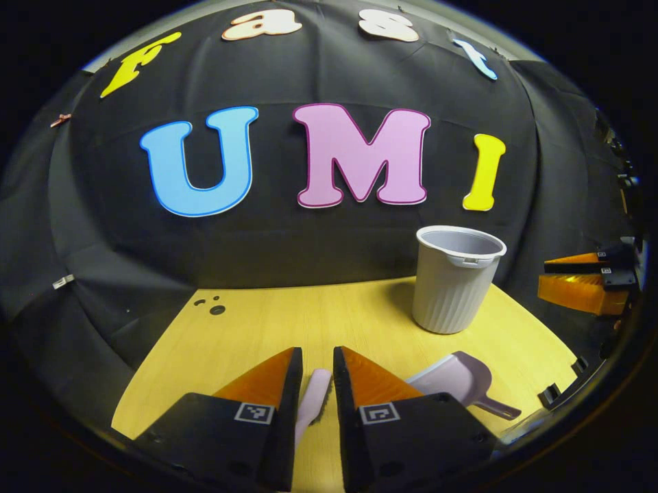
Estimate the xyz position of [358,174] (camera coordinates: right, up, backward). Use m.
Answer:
(0.058, 0.156, -0.395)

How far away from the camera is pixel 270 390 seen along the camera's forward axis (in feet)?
0.272

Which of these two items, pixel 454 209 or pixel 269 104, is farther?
pixel 454 209

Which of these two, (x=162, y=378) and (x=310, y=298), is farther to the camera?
(x=310, y=298)

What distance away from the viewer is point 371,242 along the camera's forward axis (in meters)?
0.492

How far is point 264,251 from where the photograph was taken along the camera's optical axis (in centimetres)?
48.1

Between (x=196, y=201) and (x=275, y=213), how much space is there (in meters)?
0.173

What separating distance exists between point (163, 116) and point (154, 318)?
2.179 ft

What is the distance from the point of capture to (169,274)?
49.4cm

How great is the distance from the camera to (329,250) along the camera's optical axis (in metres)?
0.494

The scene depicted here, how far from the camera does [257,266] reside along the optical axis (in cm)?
50.2

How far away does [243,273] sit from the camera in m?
0.511

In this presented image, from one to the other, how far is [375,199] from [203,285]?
0.503 m

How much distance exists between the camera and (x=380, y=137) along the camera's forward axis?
1.164 ft

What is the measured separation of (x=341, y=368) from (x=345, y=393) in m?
0.025

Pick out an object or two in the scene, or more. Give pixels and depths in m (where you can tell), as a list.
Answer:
- pink broom (314, 392)
- counter (258, 328): 0.425 m

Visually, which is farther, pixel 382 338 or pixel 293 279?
pixel 293 279

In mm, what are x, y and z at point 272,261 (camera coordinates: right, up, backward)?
(-132, -41, -499)
